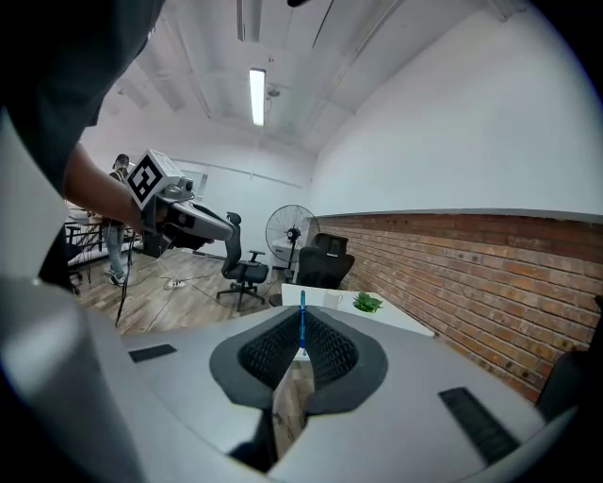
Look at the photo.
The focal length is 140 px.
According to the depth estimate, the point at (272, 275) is 299 centimetres from the camera.
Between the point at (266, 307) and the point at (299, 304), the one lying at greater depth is the point at (266, 307).
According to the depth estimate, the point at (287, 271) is 161 centimetres from the camera.
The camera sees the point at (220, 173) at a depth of 292 centimetres.
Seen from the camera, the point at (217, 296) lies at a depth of 169 centimetres.
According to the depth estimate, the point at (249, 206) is 317 centimetres from the camera.
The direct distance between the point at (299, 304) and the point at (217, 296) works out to 154 centimetres.
